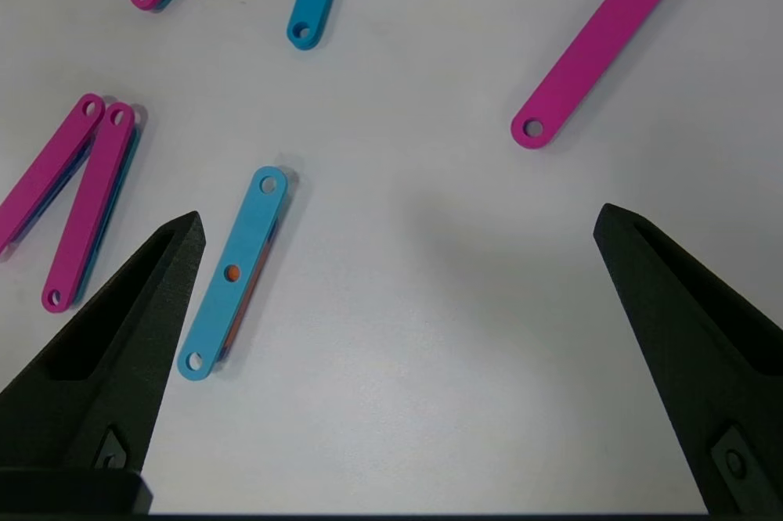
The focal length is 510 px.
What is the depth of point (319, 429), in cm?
25.6
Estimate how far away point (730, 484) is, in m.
0.078
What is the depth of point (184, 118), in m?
0.298
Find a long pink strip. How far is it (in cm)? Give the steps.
Location: (111, 142)
Edge pixels: (54, 312), (124, 104)
Size in the image = √((124 - 54)² + (312 - 104)²) = 219 px
Real size ≈ 12.8 cm
Depth = focal length × real size / size in the image = 510 × 12.8 / 219 = 29.8 cm
